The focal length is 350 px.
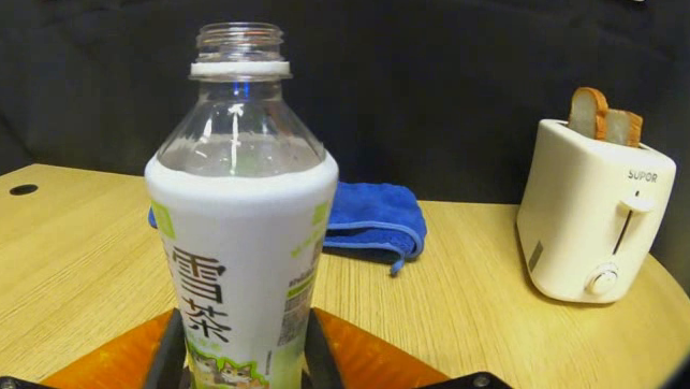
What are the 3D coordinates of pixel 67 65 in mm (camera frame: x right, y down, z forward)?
(-416, -228, 372)

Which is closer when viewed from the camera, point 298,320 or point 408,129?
point 298,320

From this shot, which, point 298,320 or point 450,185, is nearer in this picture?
point 298,320

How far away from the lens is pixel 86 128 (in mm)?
426

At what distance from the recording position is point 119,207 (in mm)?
365

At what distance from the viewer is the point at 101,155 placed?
45.1cm

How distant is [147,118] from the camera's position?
41.8 centimetres

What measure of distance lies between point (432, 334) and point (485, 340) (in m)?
0.046

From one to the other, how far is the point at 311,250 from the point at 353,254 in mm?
251

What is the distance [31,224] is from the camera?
0.290 meters

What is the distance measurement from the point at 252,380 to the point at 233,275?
65 mm

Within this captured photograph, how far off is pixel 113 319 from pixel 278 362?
0.164 metres

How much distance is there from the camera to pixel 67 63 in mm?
371

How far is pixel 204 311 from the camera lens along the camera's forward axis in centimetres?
9.4

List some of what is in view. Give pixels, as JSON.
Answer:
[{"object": "white toaster", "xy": [597, 211]}, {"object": "water bottle", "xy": [243, 243]}]

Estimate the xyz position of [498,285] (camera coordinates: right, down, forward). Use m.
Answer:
(0.155, 0.099, 0.306)

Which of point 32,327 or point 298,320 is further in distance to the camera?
point 32,327

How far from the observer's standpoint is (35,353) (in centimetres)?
14.0
